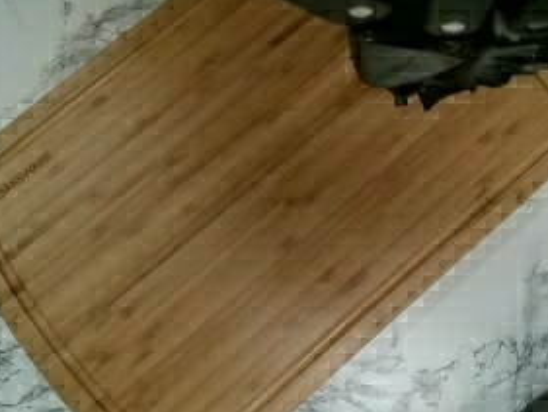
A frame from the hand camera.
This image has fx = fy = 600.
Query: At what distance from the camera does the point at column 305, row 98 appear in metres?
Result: about 0.450 m
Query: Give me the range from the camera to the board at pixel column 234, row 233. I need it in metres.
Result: about 0.435 m
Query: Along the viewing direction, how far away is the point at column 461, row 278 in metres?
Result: about 0.426 m
